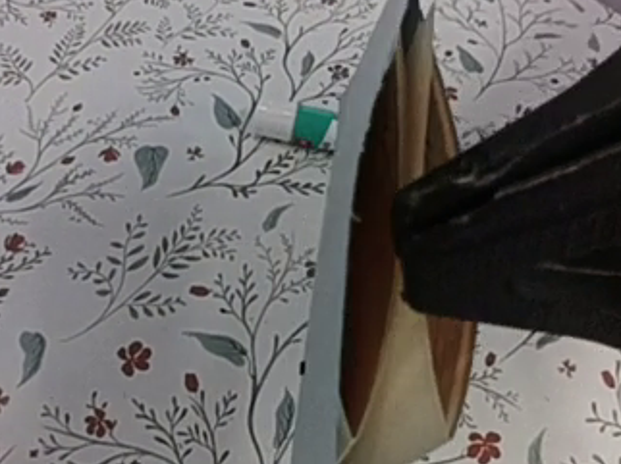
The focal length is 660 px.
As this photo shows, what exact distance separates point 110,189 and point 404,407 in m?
0.27

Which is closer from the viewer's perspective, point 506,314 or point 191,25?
point 506,314

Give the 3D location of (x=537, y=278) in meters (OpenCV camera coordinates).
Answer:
(0.035, 0.007, 0.099)

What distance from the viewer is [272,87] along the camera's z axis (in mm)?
420

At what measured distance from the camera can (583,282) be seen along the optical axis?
10.2 cm

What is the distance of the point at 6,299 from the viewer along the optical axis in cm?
30.1

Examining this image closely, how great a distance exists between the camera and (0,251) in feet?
1.04

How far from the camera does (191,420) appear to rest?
0.28 m

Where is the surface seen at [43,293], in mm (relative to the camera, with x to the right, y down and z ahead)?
(-132, 30, 306)

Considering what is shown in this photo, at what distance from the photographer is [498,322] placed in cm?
10.2

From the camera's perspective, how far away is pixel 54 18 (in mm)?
436

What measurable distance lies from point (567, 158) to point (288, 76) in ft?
1.17

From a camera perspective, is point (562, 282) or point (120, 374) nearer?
point (562, 282)

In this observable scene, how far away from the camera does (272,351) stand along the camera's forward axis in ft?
1.01

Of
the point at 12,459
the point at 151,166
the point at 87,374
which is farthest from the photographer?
the point at 151,166

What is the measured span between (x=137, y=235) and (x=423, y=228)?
0.859 ft

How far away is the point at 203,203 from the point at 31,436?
0.15 m

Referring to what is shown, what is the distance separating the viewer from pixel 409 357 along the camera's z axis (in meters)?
0.12

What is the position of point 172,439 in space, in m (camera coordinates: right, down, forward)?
(-0.061, 0.091, 0.274)

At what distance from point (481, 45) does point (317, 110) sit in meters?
0.19

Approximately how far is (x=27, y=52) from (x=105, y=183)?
0.448ft

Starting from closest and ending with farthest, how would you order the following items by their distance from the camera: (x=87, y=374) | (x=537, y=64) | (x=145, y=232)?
(x=87, y=374)
(x=145, y=232)
(x=537, y=64)

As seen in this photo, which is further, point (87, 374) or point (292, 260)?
point (292, 260)
